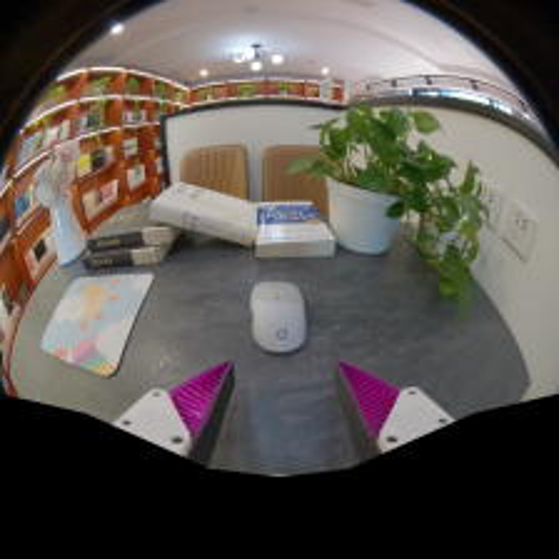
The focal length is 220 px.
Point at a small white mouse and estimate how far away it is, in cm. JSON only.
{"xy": [275, 308], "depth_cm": 24.0}
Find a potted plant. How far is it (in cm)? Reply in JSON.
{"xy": [455, 213], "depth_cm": 22.4}
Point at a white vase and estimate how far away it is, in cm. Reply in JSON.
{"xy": [358, 220], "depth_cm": 35.7}
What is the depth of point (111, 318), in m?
0.26
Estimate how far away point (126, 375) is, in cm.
19.1
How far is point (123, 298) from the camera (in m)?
0.29
